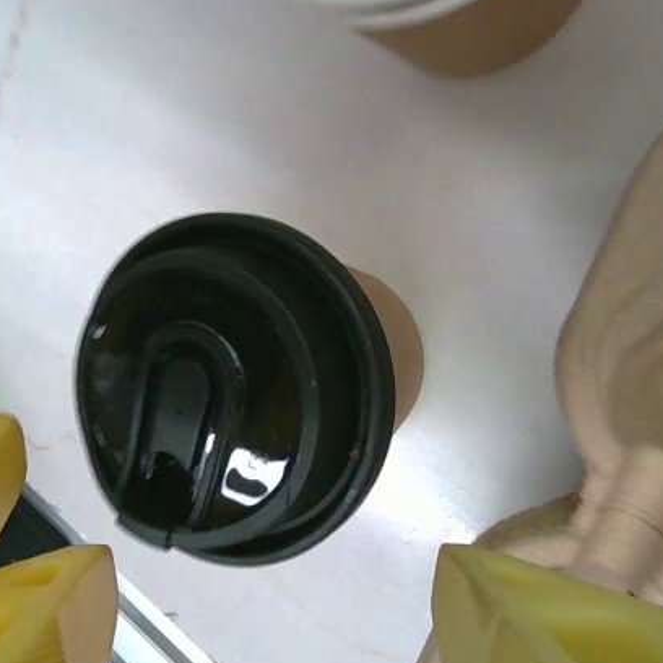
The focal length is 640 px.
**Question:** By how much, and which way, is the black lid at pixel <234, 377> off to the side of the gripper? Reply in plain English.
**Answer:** 9 millimetres to the left to line up with the black lid at pixel <234, 377>.

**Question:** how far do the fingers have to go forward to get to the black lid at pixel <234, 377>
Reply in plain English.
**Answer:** The black lid at pixel <234, 377> is 55 millimetres ahead.

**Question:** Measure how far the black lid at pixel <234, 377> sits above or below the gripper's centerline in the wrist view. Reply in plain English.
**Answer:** Moving 3 millimetres up aligns it.

